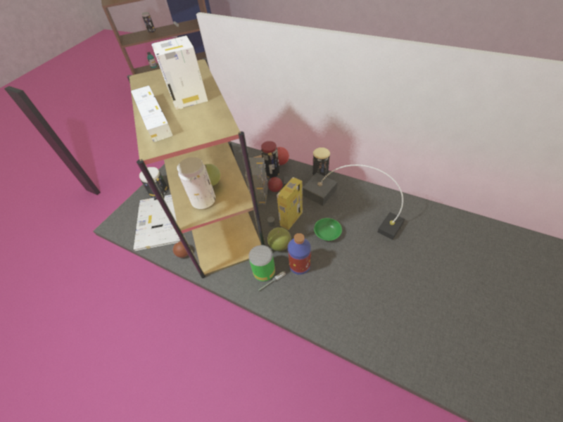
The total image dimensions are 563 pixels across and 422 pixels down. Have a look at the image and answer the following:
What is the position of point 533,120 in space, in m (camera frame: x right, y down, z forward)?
(0.829, -0.297, 1.011)

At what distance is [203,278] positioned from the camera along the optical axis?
1025 mm

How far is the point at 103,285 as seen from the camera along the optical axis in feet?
5.61

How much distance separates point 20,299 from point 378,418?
6.266 feet

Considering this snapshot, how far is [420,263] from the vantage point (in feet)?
3.32

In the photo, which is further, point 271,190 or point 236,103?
point 236,103

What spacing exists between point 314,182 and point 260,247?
1.279ft

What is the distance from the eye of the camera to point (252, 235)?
1.11 m

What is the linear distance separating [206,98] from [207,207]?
29.0 cm

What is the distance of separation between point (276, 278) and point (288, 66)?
0.87 m

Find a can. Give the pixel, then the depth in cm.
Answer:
[262,262], 92.5 cm

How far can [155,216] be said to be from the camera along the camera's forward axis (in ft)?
3.93

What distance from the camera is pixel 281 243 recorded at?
1.02m

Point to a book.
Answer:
[154, 225]

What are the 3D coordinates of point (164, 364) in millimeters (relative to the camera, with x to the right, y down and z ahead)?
(-545, 715, 1431)

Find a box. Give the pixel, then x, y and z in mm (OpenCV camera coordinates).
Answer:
(259, 179), at (-80, -113, 1106)

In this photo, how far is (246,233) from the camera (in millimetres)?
1115

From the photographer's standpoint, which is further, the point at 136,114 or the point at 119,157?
the point at 119,157

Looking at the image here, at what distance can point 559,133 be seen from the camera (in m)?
1.00

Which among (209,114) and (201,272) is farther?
(201,272)
